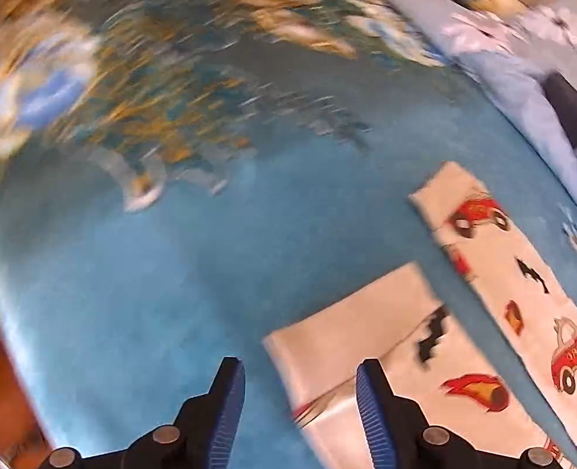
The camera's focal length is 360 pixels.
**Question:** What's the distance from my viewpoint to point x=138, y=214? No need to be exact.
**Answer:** About 17 cm

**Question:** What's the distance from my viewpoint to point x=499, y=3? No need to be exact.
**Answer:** About 78 cm

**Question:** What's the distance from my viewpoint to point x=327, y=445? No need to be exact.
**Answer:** About 13 cm

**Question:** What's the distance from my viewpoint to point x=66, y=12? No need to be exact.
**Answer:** About 25 cm

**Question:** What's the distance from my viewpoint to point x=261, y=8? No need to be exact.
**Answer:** About 37 cm

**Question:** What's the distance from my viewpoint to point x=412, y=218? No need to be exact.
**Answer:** About 23 cm

